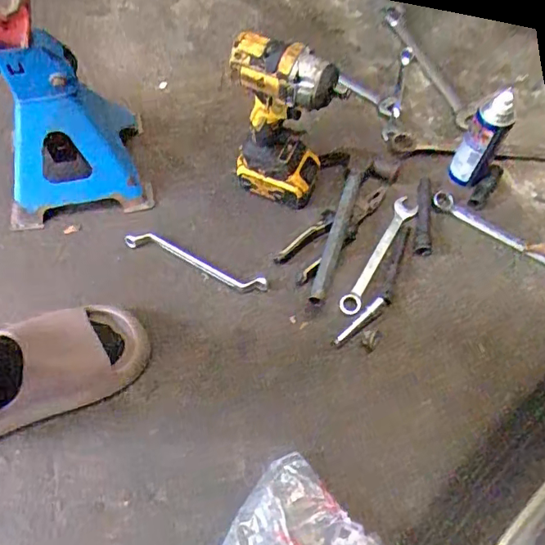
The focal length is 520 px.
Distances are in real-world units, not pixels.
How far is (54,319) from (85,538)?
0.818ft

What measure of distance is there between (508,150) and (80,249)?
2.336ft

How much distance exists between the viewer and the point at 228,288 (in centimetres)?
72.0

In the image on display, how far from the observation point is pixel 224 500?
1.938ft

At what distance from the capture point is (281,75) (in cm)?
58.6

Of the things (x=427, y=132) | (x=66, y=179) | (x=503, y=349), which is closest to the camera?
(x=503, y=349)

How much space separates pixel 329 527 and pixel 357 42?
885mm

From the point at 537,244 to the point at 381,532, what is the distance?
47.3 centimetres

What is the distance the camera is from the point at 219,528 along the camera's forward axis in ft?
1.886

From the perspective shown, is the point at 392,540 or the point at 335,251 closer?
the point at 392,540

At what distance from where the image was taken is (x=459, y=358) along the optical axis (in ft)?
2.268

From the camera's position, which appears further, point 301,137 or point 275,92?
point 301,137

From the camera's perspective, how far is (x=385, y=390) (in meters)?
0.677

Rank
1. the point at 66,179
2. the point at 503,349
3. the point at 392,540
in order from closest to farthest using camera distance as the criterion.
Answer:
the point at 392,540 → the point at 503,349 → the point at 66,179

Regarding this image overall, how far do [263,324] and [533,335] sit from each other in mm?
368

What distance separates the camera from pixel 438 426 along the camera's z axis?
64.8 cm

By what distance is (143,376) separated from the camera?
0.645 m

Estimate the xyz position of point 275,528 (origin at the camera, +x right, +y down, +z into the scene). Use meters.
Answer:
(0.003, 0.273, 0.557)

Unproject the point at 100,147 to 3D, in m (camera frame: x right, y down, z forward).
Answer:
(-0.253, -0.184, 0.767)

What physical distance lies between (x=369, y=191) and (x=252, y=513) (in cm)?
48.2

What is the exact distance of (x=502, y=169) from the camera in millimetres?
839

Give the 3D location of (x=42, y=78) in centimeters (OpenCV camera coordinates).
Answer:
(-25.6, -21.7, 58.2)

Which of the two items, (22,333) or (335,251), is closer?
(22,333)
